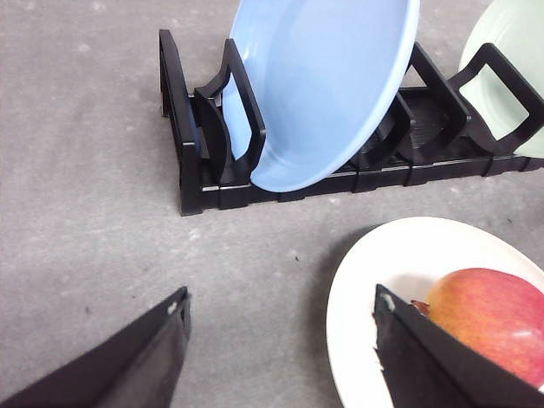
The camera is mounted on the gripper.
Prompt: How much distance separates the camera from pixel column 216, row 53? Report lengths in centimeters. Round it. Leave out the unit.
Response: 43

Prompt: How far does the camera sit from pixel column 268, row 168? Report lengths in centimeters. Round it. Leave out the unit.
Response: 31

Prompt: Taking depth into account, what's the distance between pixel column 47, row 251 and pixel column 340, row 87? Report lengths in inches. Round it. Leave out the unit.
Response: 9

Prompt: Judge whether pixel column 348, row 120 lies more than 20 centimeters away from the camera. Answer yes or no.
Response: yes

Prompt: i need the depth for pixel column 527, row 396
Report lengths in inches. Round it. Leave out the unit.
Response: 3

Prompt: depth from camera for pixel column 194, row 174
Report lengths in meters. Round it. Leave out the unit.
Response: 0.28

